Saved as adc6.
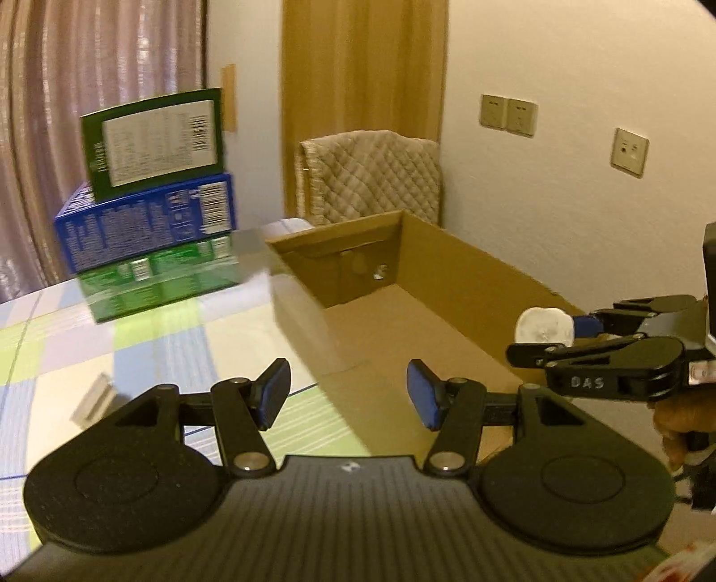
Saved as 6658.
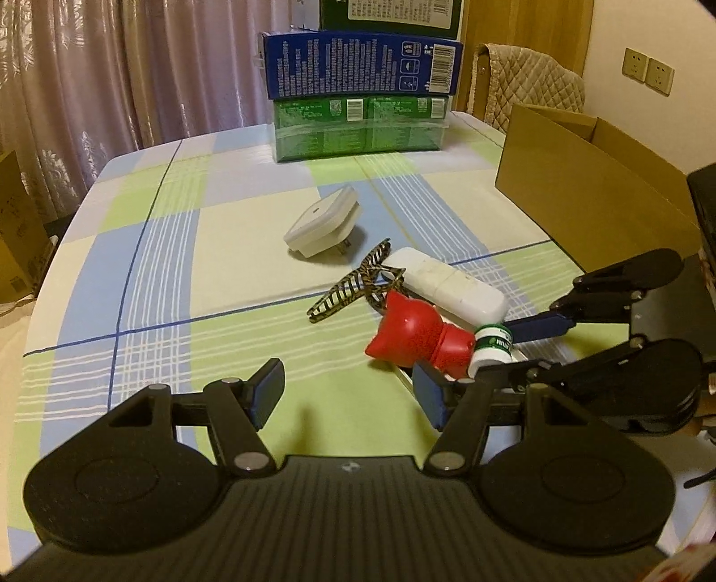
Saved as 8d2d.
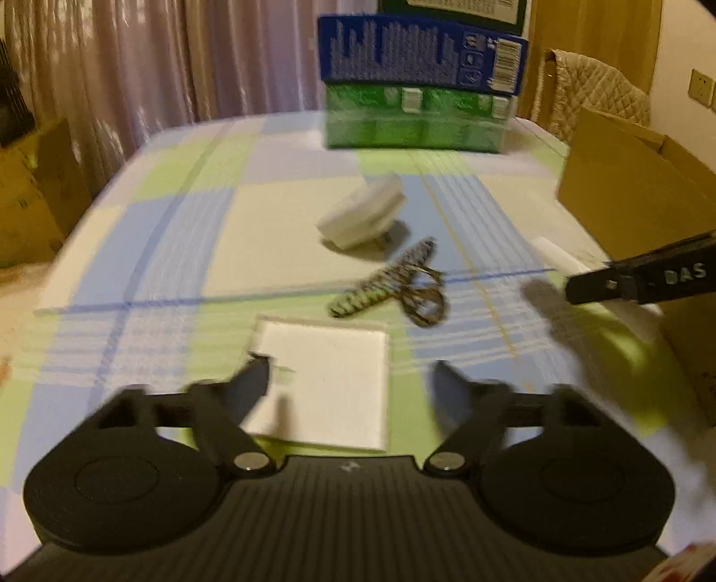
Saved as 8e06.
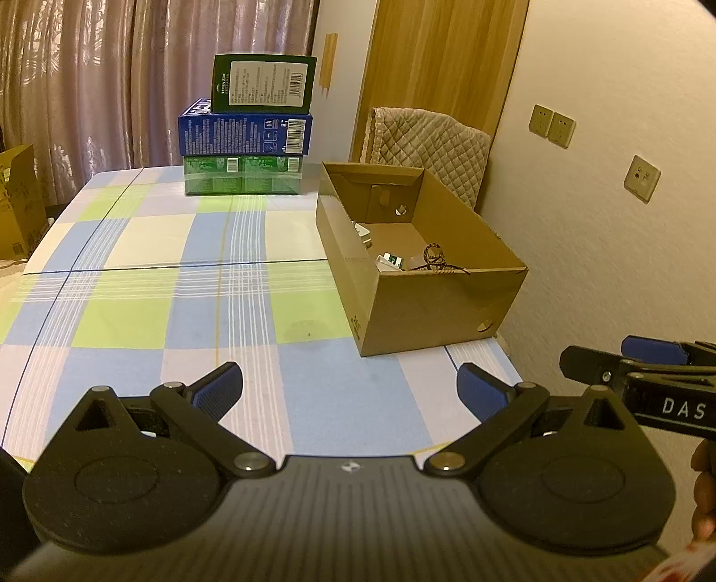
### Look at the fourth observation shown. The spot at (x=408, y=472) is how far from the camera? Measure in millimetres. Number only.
57

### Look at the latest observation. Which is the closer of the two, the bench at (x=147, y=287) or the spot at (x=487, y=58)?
bench at (x=147, y=287)

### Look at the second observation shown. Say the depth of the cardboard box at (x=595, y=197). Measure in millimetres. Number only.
266

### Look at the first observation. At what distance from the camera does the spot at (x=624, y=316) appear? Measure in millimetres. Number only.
186

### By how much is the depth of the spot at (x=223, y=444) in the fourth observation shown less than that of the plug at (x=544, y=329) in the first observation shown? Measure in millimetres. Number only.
161

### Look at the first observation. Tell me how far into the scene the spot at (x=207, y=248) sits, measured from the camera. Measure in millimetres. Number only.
474

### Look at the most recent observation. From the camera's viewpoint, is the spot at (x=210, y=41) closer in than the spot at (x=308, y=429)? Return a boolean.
False

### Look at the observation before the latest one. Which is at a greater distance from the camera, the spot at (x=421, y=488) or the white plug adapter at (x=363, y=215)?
white plug adapter at (x=363, y=215)

